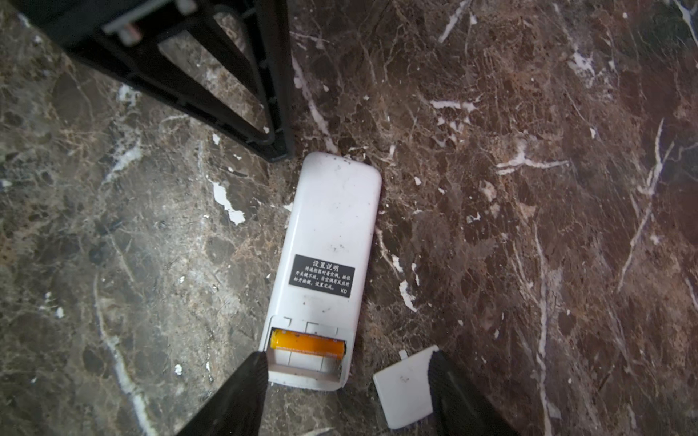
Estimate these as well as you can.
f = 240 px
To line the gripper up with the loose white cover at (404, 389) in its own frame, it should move 3.9cm right and 7.1cm down.
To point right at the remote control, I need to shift 0.8cm left and 1.6cm up.
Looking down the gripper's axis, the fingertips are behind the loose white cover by 3.5cm.
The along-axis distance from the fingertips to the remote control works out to 7.1cm.
